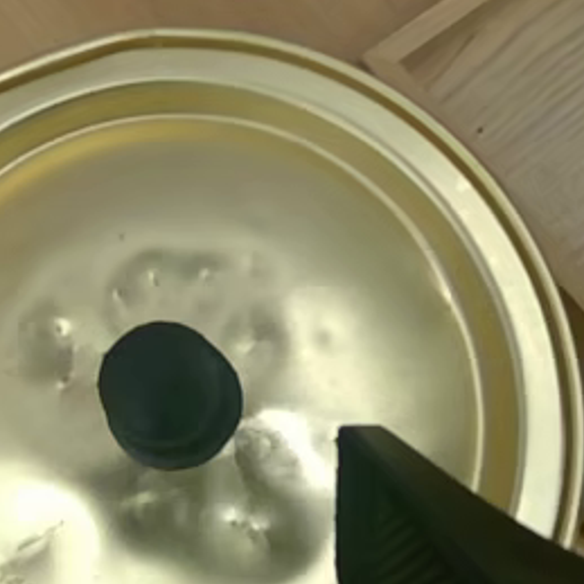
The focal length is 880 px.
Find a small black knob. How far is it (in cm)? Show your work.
Position in the image: (170, 391)
Edges: (120, 444), (215, 349)
Size in pixels = √((215 − 120)² + (444 − 349)²) = 134 px
Actual size ≈ 2.5 cm
Depth = focal length × actual size ÷ size in pixels = 880 × 2.5 ÷ 134 = 16.4 cm
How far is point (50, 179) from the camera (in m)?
0.20
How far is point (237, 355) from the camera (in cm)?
18.4
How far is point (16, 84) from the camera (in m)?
0.20
